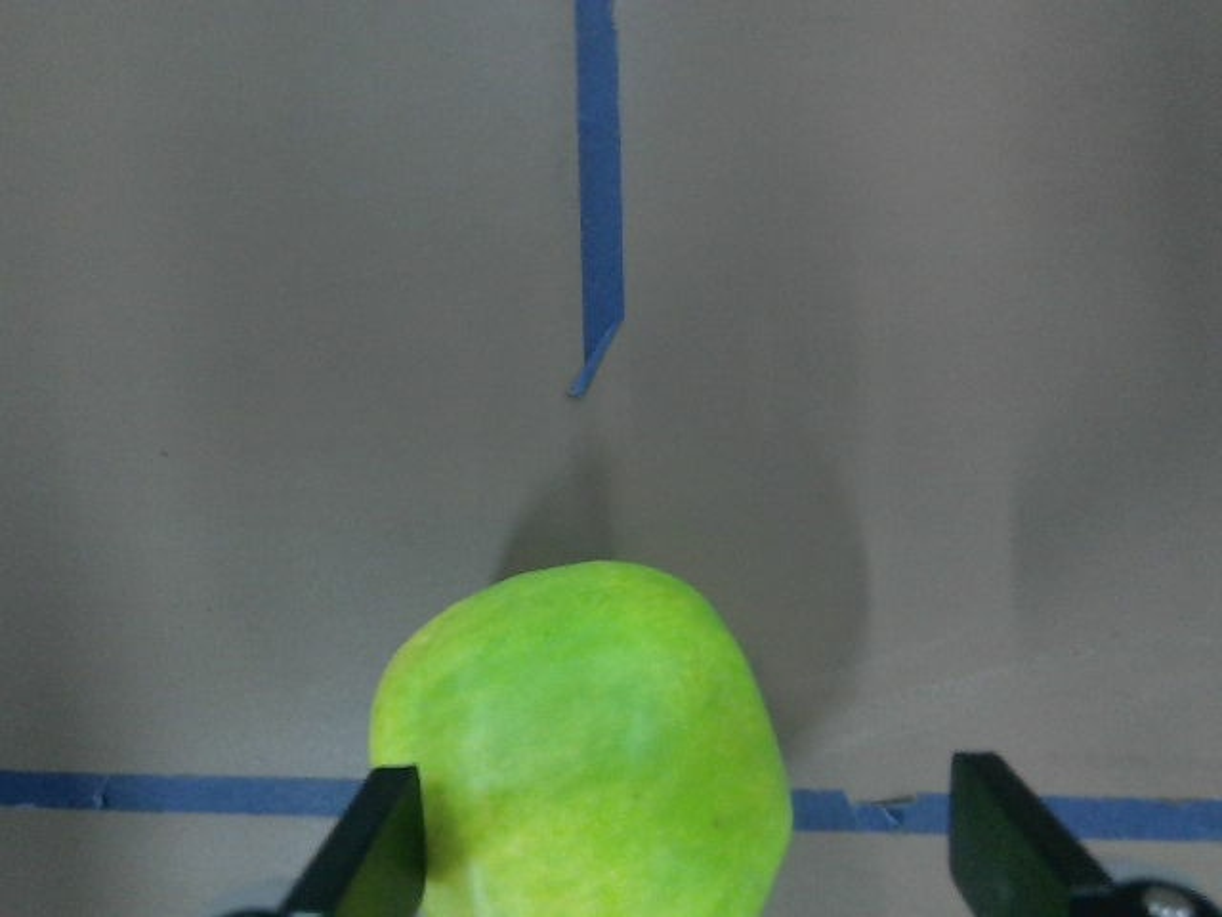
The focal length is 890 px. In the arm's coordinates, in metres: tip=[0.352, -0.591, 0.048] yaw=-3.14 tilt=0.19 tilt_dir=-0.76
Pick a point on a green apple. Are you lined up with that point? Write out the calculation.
Green apple: pixel (579, 715)
Where the gripper would land: (680, 778)
Offset right in the picture ≈ -0.017 m
Offset up in the picture ≈ 0.013 m
Picture right, in the arm's axes = (cos(yaw), sin(yaw)) = (cos(-3.14), sin(-3.14)) = (-1.000, -0.002)
Picture up, in the arm's axes = (-sin(yaw), cos(yaw)) = (0.002, -1.000)
Move = offset right * picture right + offset up * picture up = -0.017 * (-1.000, -0.002) + 0.013 * (0.002, -1.000) = (0.017, -0.013) m
New position = tip + move = (0.352, -0.591) + (0.017, -0.013) = (0.369, -0.604) m
Length of the move = sqrt(0.017^2 + (-0.013)^2) = 0.021 m
Lined up (within 0.02 m)? 0.021 >= 0.02, so no
